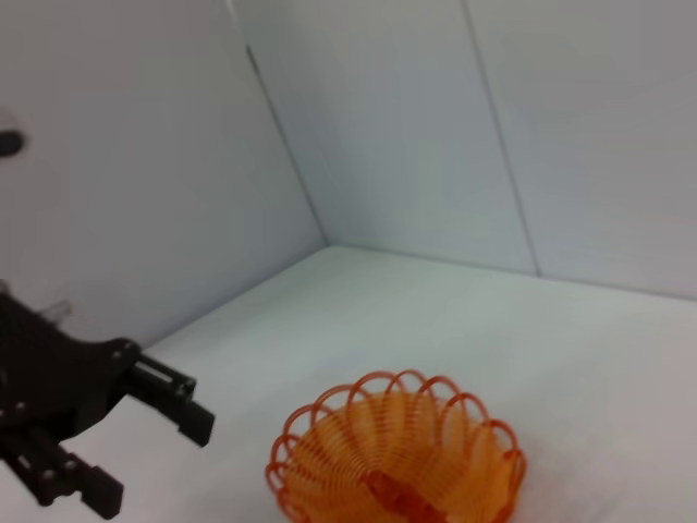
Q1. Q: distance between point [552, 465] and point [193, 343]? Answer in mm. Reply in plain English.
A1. That's roughly 488 millimeters.

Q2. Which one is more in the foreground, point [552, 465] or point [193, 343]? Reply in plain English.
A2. I'd say point [552, 465].

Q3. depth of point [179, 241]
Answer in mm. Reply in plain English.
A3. 807 millimeters.

